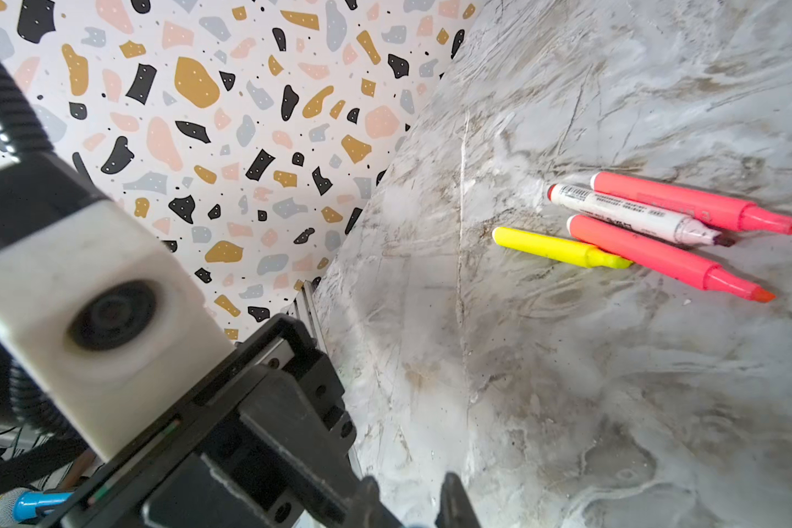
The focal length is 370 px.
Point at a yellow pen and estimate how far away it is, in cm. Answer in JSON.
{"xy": [581, 254], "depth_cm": 25.0}
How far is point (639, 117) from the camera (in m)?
0.274
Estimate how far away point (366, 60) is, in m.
0.629
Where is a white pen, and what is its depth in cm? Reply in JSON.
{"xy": [639, 218], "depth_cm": 22.6}
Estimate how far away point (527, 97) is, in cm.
39.7
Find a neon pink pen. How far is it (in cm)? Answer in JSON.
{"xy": [676, 263], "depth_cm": 20.0}
